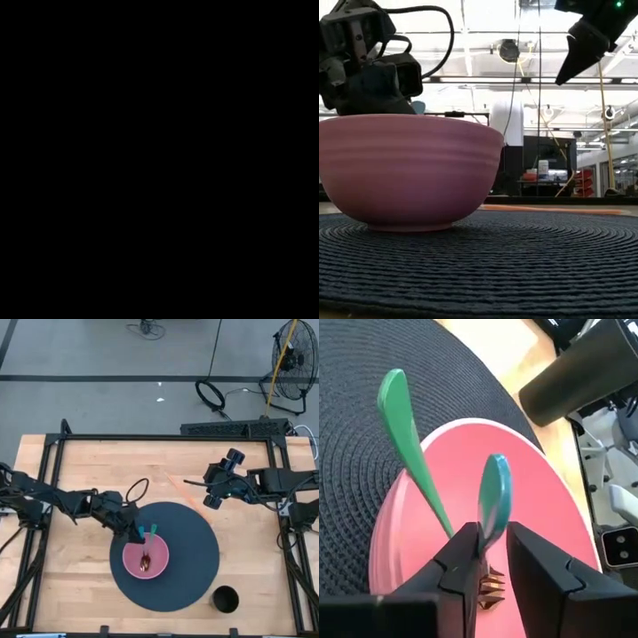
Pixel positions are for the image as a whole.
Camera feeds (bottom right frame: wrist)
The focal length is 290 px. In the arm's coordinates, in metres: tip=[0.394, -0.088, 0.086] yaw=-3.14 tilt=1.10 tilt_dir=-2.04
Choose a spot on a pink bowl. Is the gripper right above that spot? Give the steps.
Pink bowl: at (550, 509)
Spot straight below the gripper: (383, 574)
Offset right in the picture ≈ 0.091 m
Offset up in the picture ≈ 0.050 m
Picture right, in the arm's axes = (cos(yaw), sin(yaw)) = (cos(-3.14), sin(-3.14)) = (-1.000, -0.002)
Picture up, in the arm's axes = (-sin(yaw), cos(yaw)) = (0.002, -1.000)
Move = offset right × picture right + offset up × picture up = 0.091 × (-1.000, -0.002) + 0.050 × (0.002, -1.000) = (-0.091, -0.050) m
New position = tip + move = (0.394, -0.088) + (-0.091, -0.050) = (0.303, -0.138) m
Length of the move = √((-0.091)² + (-0.050)²) = 0.104 m
Lined up (within 0.02 m)? 0.104 ≥ 0.02, so no
